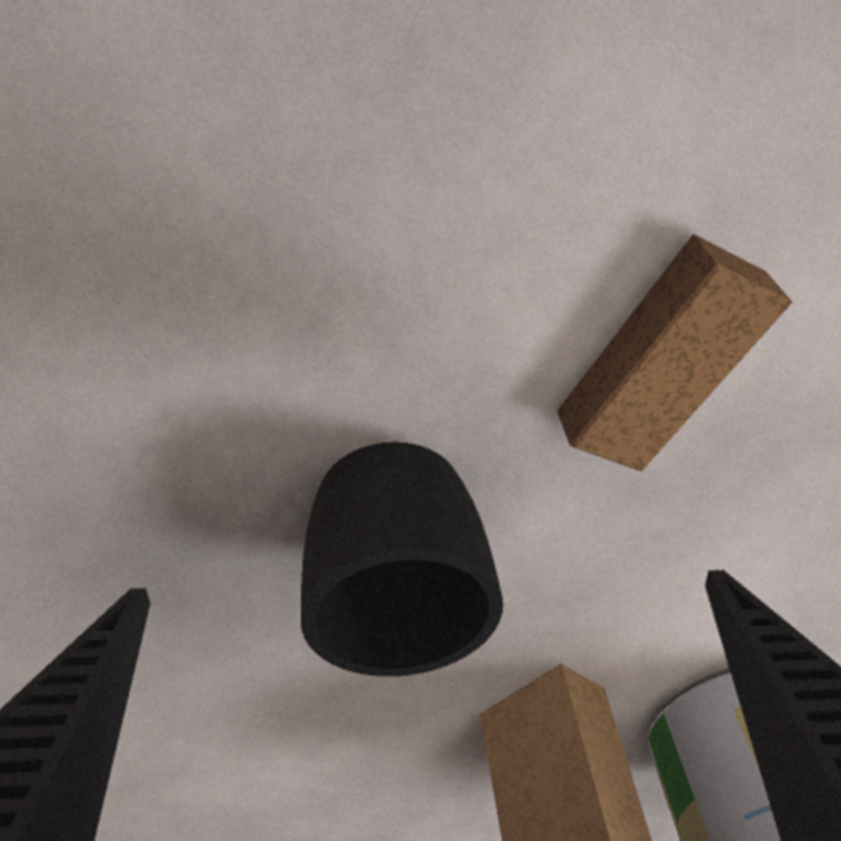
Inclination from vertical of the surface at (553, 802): 0°
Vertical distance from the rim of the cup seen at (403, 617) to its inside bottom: 1.5 inches
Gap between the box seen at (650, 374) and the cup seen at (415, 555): 1.1 inches
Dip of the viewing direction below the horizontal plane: 50°
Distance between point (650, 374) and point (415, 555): 2.6 inches
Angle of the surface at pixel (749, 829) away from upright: 0°
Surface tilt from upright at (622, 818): 0°
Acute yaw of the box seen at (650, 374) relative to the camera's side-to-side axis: 62°
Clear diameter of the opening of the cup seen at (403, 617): 1.6 inches
